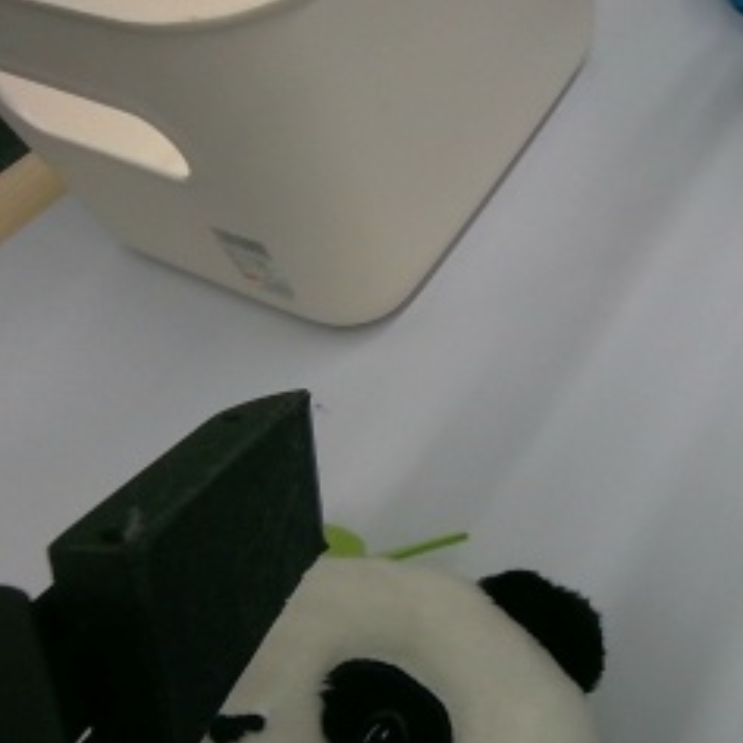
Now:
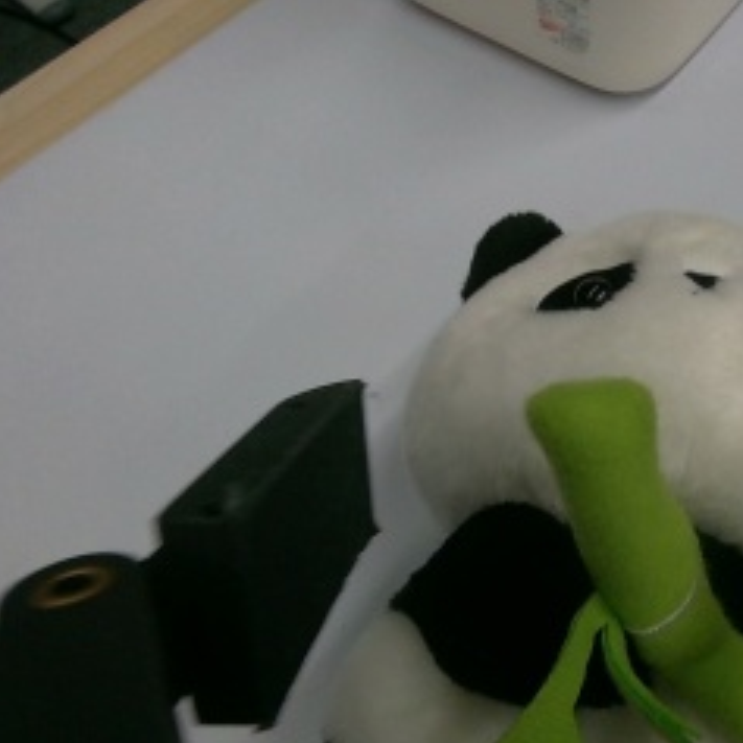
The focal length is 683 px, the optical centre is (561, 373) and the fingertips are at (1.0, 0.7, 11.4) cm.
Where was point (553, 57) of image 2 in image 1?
[273, 300]
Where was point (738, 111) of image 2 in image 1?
[484, 324]
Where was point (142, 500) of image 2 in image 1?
out of view
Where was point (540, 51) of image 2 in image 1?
[260, 295]
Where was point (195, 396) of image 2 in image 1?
out of view
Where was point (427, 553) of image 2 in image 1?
out of view
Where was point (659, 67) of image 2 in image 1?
[386, 296]
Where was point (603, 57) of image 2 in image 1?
[316, 299]
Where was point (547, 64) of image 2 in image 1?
[272, 304]
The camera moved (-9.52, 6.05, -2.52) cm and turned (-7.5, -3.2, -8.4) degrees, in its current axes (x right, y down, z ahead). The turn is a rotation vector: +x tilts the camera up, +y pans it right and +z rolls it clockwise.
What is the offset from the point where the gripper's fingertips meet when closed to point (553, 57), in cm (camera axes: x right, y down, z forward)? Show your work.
In image 1: (273, 300)
Lens distortion: small
Without the rotation = (273, 300) rotated by (7.5, 3.2, 8.4) degrees = (330, 171)
Parallax in x = 330 - 553 = -223 px
Pixels from centre = 330 - 561 = -231 px
Depth = (focal length · move right - pixels from centre · move ahead) / parallax = (683 · (-9.52) - (-231) · (-2.52)) / (-223) = (-6502.16 - 582.12) / (-223) = -7084.28 / (-223) = 31.8 cm
Right of the camera = (x - centre x) · depth / focal length = (553 - 561) · 31.8 / 683 = -0.4 cm
Down from the camera = (y - centre y) · depth / focal length = (57 - 373) · 31.8 / 683 = -14.7 cm
Offset = (right, down, depth) - fingertips = (-0.4, -14.7, 31.8) - (1.0, 0.7, 11.4) = (-1.4, -15.4, 20.4) cm
Between the fingers? no
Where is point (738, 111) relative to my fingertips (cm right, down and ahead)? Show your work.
In image 1: (484, 324)
Lens distortion: small
Without the rotation = (484, 324) rotated by (7.5, 3.2, 8.4) degrees = (536, 225)
Parallax in x = 536 - 738 = -202 px
Pixels from centre = 536 - 561 = -25 px
Depth = (focal length · move right - pixels from centre · move ahead) / parallax = (683 · (-9.52) - (-25) · (-2.52)) / (-202) = (-6502.16 - 63) / (-202) = -6565.16 / (-202) = 32.5 cm
Right of the camera ≈ 8.5 cm
Down from the camera ≈ -12.6 cm
Offset = (right, down, depth) - fingertips = (8.5, -12.6, 32.5) - (1.0, 0.7, 11.4) = (7.5, -13.3, 21.1) cm
Between the fingers? no
